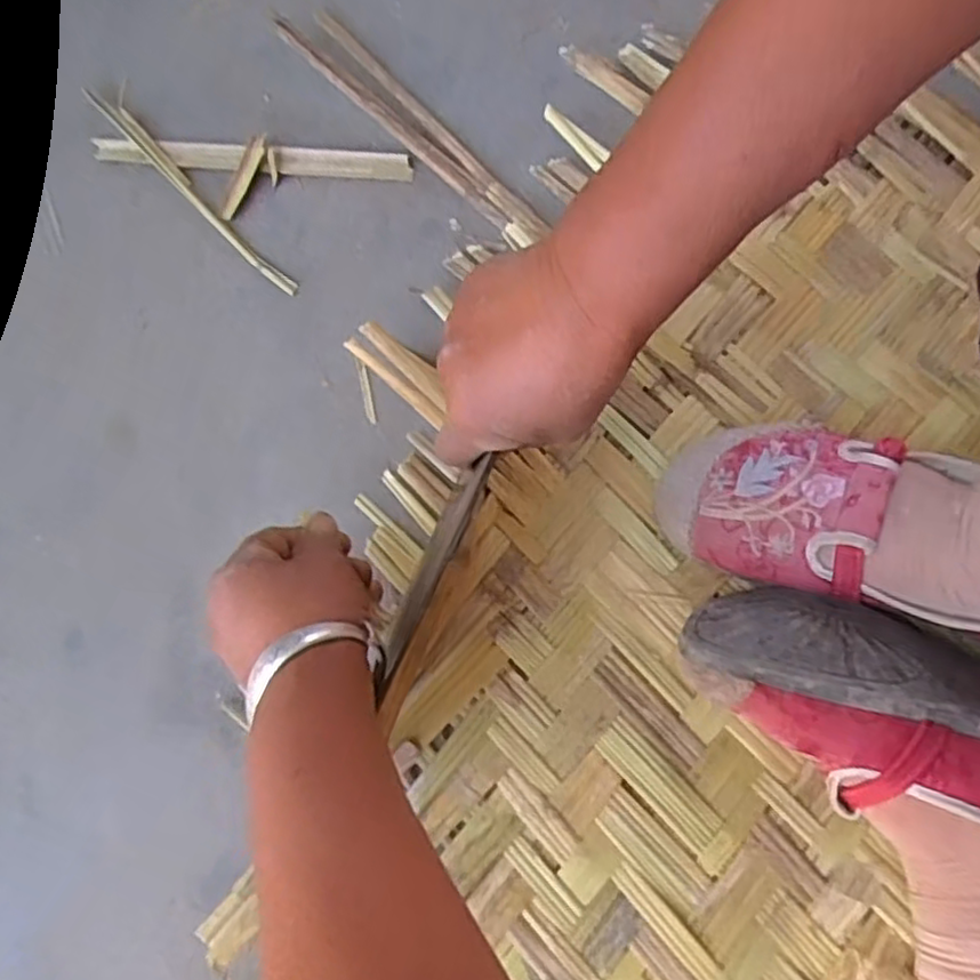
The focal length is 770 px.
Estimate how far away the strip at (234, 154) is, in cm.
51.1
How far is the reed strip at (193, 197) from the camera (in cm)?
49.9
